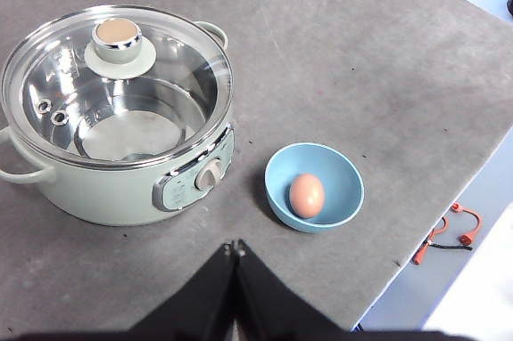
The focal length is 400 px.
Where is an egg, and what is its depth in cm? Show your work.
Position in the image: (307, 195)
Edges: (289, 196), (324, 196)
Size in pixels = 324 - 289 = 35 px
Actual size ≈ 4.2 cm
Depth = focal length × actual size / size in pixels = 400 × 4.2 / 35 = 48.0 cm
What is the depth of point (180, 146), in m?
0.40
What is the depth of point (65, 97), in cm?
47.6
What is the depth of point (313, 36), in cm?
72.7
